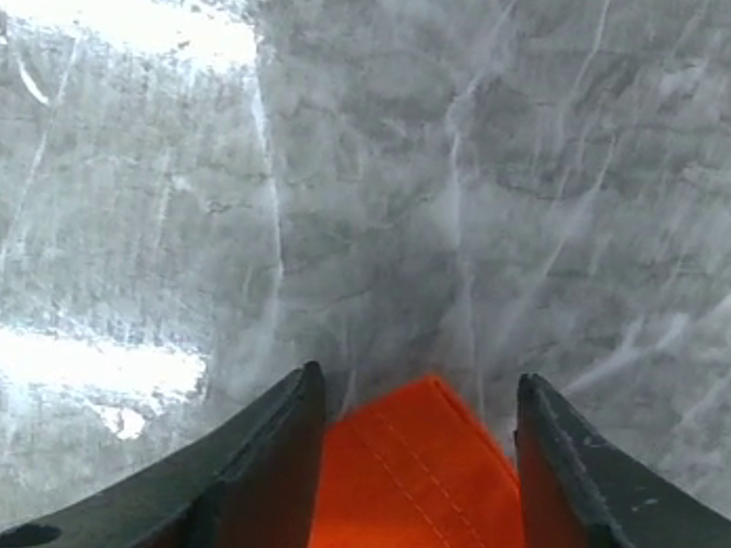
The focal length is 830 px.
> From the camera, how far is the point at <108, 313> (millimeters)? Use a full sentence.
From the viewpoint of this photo, the point at <108, 313> is 152 millimeters away.
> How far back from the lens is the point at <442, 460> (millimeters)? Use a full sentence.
Looking through the camera, the point at <442, 460> is about 158 millimeters away.
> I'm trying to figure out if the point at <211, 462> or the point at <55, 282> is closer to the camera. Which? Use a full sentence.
Of the point at <211, 462> and the point at <55, 282>, nearest the camera position is the point at <211, 462>.
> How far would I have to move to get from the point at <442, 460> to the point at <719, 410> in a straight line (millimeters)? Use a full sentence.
The estimated distance from the point at <719, 410> to the point at <442, 460> is 57 millimeters.
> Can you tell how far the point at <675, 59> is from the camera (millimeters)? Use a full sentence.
From the look of it, the point at <675, 59> is 143 millimeters from the camera.
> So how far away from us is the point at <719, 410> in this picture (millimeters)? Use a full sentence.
The range from the camera to the point at <719, 410> is 160 millimeters.
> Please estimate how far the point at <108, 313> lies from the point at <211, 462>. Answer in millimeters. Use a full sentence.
The Euclidean distance from the point at <108, 313> to the point at <211, 462> measures 60 millimeters.
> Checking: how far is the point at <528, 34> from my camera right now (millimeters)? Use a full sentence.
Measured from the camera, the point at <528, 34> is 141 millimeters away.
